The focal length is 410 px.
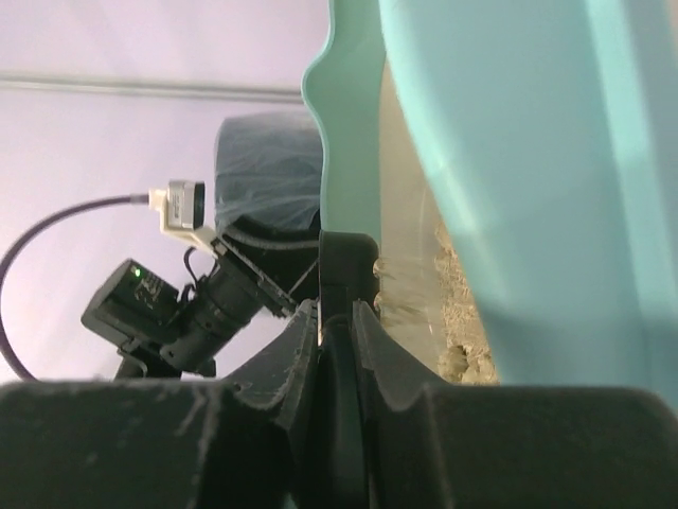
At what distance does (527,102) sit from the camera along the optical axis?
5.35 inches

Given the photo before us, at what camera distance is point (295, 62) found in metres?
0.858

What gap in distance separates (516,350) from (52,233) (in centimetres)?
102.4

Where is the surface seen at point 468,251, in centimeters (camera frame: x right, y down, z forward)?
(4.3, -0.2, 13.9)

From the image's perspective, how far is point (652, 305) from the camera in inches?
4.90

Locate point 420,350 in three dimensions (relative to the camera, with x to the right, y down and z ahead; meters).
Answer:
(0.080, 0.094, 0.416)

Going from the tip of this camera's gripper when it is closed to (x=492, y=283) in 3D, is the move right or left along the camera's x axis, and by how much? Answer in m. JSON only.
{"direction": "right", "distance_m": 0.051}

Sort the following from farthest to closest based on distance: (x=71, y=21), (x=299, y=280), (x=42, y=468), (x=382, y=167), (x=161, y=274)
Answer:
(x=161, y=274) → (x=71, y=21) → (x=382, y=167) → (x=299, y=280) → (x=42, y=468)

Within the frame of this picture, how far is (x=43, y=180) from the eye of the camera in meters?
0.897

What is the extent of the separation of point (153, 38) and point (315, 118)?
1.829 feet

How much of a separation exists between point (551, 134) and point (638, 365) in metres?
0.077

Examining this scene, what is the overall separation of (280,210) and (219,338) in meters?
0.156

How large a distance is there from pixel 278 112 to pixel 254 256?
0.829 feet

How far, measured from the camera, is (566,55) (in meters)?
0.137

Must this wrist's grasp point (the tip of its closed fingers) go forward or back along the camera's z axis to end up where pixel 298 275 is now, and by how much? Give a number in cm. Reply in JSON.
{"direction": "forward", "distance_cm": 20.8}

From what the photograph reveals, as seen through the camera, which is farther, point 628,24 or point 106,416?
point 628,24

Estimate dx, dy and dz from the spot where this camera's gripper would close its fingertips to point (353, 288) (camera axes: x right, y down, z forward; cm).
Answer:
(0.7, -0.4, 2.7)

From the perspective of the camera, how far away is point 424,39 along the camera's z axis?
143mm

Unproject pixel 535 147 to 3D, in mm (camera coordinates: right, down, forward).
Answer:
(63, -36, 133)

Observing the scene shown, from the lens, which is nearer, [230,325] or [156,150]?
[230,325]

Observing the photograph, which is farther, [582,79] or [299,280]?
[299,280]

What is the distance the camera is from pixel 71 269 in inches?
34.94

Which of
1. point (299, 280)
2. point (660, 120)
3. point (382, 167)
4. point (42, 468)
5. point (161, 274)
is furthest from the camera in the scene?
point (161, 274)

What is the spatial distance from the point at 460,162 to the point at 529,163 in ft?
0.071

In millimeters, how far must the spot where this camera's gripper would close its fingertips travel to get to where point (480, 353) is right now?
238

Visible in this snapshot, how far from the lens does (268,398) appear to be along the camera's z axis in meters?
0.063

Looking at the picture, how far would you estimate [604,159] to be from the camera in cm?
12.9
